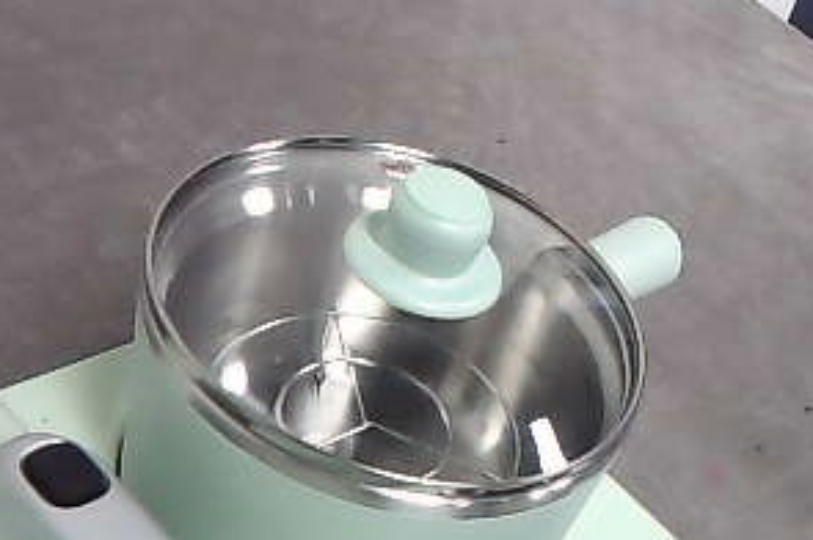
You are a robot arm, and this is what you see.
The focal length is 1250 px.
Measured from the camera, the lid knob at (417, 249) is 36.1 centimetres away.
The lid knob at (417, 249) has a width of 4.1 centimetres.
